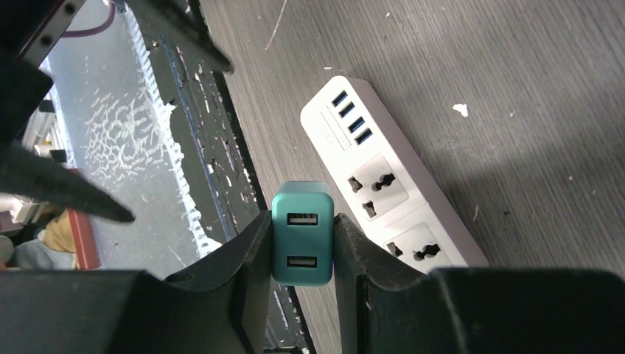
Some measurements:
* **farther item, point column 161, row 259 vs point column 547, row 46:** Point column 161, row 259
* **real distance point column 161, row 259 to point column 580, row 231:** 46.3 centimeters
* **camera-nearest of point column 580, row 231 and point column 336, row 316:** Point column 580, row 231
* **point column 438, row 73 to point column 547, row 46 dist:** 5.6 centimeters
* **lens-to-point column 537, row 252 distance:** 18.0 centimeters
